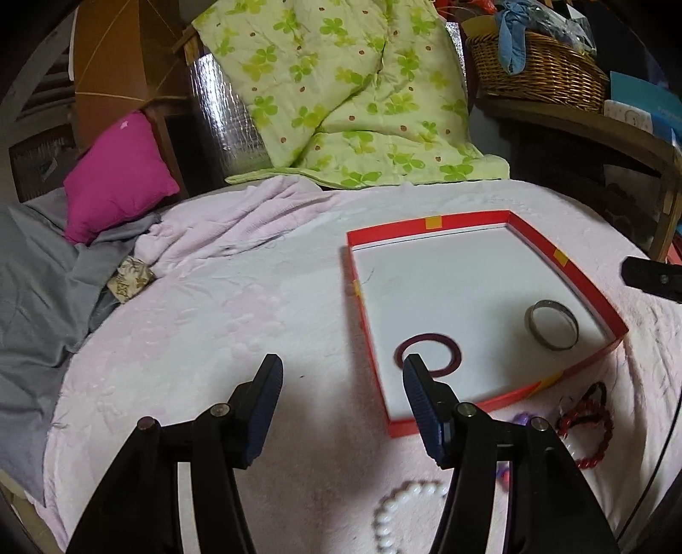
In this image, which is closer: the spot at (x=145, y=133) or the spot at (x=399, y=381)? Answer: The spot at (x=399, y=381) is closer to the camera.
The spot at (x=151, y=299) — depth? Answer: Roughly 38.6cm.
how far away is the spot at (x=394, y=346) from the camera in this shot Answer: 22.3cm from the camera.
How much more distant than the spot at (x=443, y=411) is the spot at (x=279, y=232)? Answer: Estimated 42.1cm.
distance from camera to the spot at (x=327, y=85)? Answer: The depth is 62.3cm.
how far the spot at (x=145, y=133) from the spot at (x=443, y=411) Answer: About 90.5cm, straight-line.
